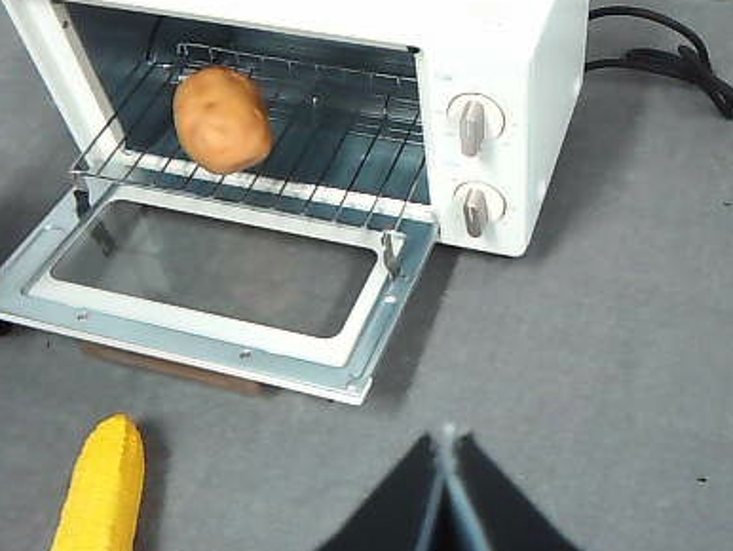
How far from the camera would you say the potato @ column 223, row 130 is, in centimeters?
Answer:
56.2 cm.
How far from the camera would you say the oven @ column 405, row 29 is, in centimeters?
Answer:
50.2 cm.
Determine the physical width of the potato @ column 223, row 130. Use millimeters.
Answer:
60 mm.
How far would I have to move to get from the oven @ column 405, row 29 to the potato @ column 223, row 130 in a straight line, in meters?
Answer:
0.145 m.
